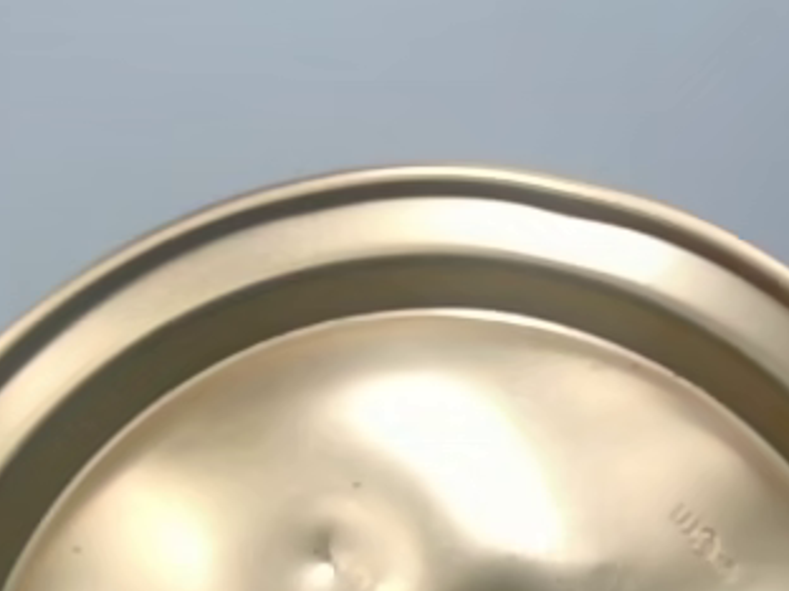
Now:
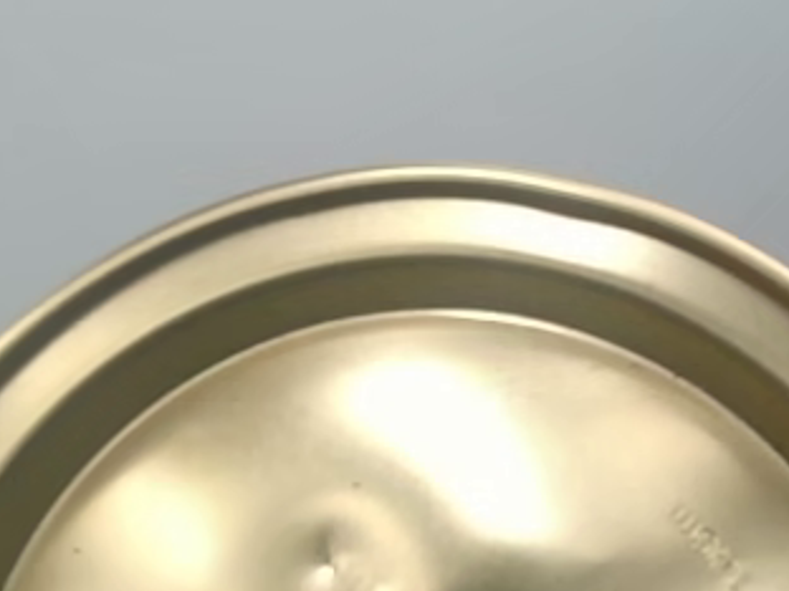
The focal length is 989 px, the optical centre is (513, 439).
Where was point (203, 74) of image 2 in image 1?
out of view
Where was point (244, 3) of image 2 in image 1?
out of view
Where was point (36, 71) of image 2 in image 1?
out of view
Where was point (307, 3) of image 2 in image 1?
out of view
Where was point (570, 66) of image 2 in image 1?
out of view
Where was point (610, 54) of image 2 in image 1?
out of view
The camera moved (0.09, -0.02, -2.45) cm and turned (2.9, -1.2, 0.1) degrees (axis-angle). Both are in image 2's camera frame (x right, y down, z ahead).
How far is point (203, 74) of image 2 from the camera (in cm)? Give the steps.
Same point in image 1: out of view, so can't triangulate
Estimated depth ≈ 35.4 cm
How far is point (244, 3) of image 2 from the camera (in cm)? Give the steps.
Same point in image 1: out of view, so can't triangulate
Estimated depth ≈ 35.4 cm
